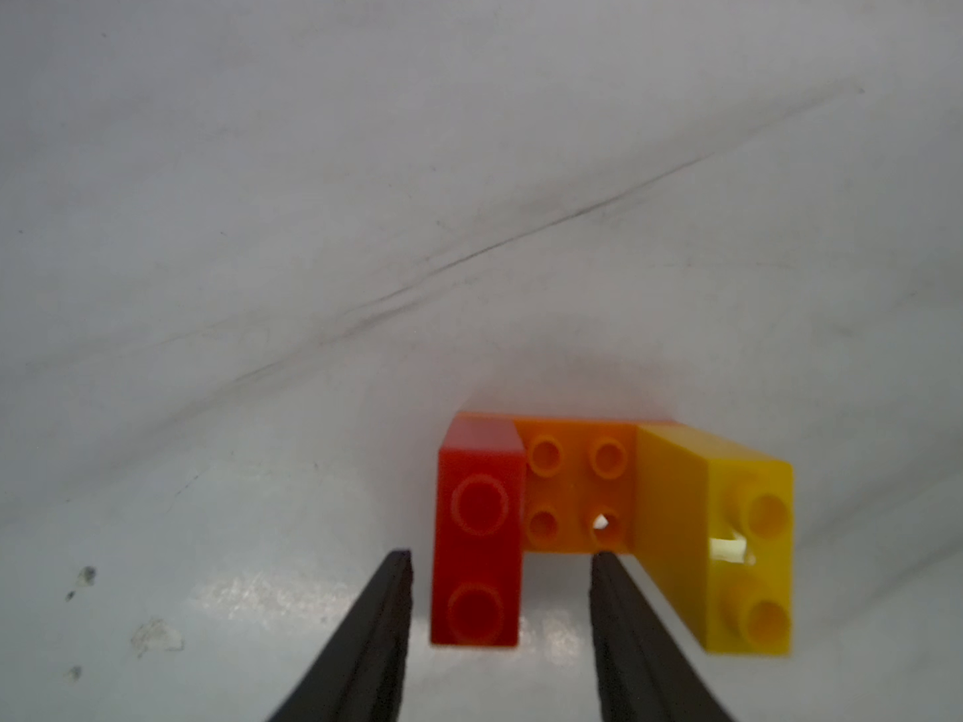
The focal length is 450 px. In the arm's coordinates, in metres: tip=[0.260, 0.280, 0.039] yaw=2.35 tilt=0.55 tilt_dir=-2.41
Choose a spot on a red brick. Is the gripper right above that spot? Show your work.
Red brick: at (478, 502)
Spot straight below the gripper: (502, 585)
Gap right in the image ≈ -0.005 m
Gap up in the image ≈ 0.022 m
Image right, in the arm's axes = (cos(yaw), sin(yaw)) = (cos(2.35), sin(2.35)) = (-0.703, 0.711)
Image up, in the arm's axes = (-sin(yaw), cos(yaw)) = (-0.711, -0.703)
Move = gap right × image right + gap up × image up = -0.005 × (-0.703, 0.711) + 0.022 × (-0.711, -0.703) = (-0.012, -0.019) m
Target = tip + move = (0.260, 0.280) + (-0.012, -0.019) = (0.248, 0.261) m
Distance to move = √((-0.012)² + (-0.019)²) = 0.022 m
Lined up (within 0.02 m)? 0.022 ≥ 0.02, so no
